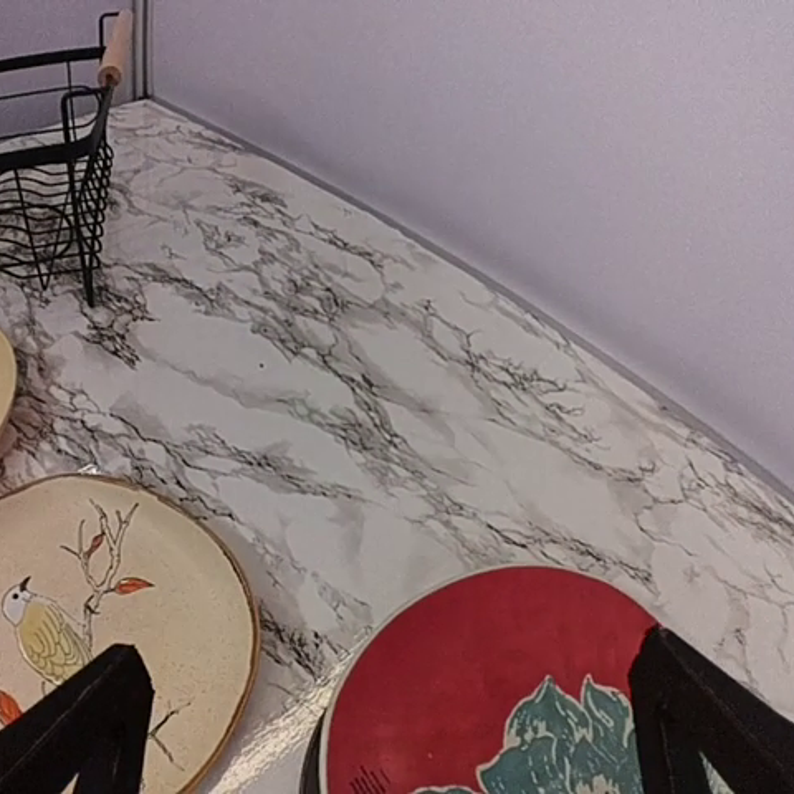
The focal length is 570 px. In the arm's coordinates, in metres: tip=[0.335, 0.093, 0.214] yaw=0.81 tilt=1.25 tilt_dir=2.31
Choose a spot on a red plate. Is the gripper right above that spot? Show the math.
Red plate: pixel (490, 687)
Where the gripper would land: (316, 774)
Offset right in the picture ≈ 0.088 m
Offset up in the picture ≈ 0.048 m
Picture right, in the arm's axes = (cos(yaw), sin(yaw)) = (cos(0.81), sin(0.81)) = (0.689, 0.724)
Picture up, in the arm's axes = (-sin(yaw), cos(yaw)) = (-0.724, 0.689)
Move = offset right * picture right + offset up * picture up = 0.088 * (0.689, 0.724) + 0.048 * (-0.724, 0.689) = (0.026, 0.097) m
Goal = tip + move = (0.335, 0.093) + (0.026, 0.097) = (0.361, 0.190) m
Length of the move = sqrt(0.026^2 + 0.097^2) = 0.100 m
Lined up (within 0.02 m)? 0.100 >= 0.02, so no
